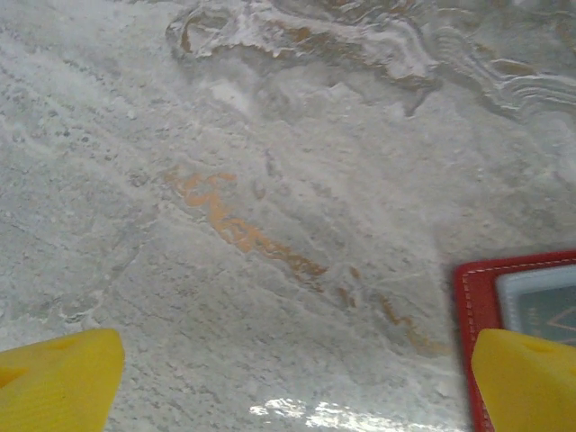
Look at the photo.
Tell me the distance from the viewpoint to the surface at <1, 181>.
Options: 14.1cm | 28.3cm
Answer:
14.1cm
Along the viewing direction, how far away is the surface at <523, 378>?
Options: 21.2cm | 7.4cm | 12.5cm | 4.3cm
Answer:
7.4cm
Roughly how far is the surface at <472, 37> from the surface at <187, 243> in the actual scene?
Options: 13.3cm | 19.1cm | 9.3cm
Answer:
13.3cm
